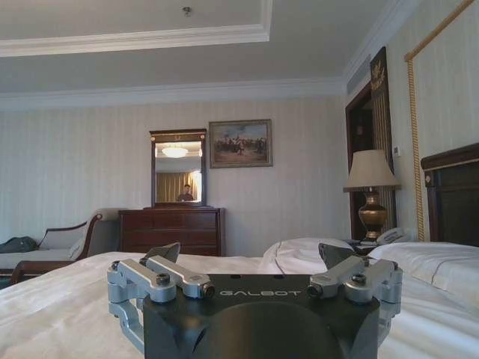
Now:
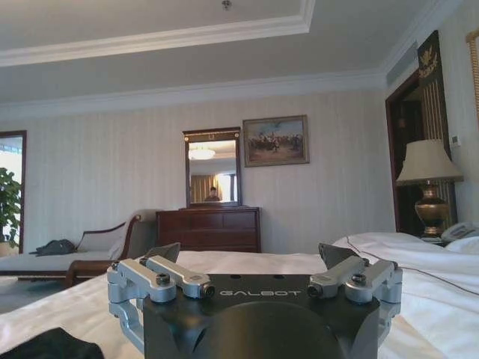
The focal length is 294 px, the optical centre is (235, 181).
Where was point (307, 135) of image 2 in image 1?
[271, 139]
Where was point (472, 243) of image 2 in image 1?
[390, 249]
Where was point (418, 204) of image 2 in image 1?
[361, 210]
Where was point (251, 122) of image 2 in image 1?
[217, 124]
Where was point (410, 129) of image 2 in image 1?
[367, 136]
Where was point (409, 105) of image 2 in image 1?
[367, 113]
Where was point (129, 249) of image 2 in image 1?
[89, 247]
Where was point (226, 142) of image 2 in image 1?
[192, 143]
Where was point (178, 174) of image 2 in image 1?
[144, 173]
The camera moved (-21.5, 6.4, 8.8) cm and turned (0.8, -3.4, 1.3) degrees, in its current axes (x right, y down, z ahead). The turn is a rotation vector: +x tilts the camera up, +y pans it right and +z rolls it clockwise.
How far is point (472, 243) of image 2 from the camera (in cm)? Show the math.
In image 1: (390, 249)
Lens distortion: small
Without the rotation = (390, 249) rotated by (-0.8, 3.4, -1.3) degrees = (415, 252)
Parallax in x = 415 - 472 = -57 px
Pixels from centre = 415 - 235 = 180 px
Depth = (focal length * move right - pixels from centre * move ahead) / parallax = (294 * (-21.5) - 180 * 8.8) / (-57) = (-6321 - 1584) / (-57) = -7905 / (-57) = 138.7 cm
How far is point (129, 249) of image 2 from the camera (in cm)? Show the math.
In image 1: (89, 247)
Lens distortion: small
Without the rotation = (89, 247) rotated by (-0.8, 3.4, -1.3) degrees = (111, 253)
Parallax in x = 111 - 129 = -18 px
Pixels from centre = 111 - 235 = -124 px
Depth = (focal length * move right - pixels from centre * move ahead) / parallax = (294 * (-21.5) - (-124) * 8.8) / (-18) = (-6321 - (-1091.2)) / (-18) = -5229.8 / (-18) = 290.5 cm
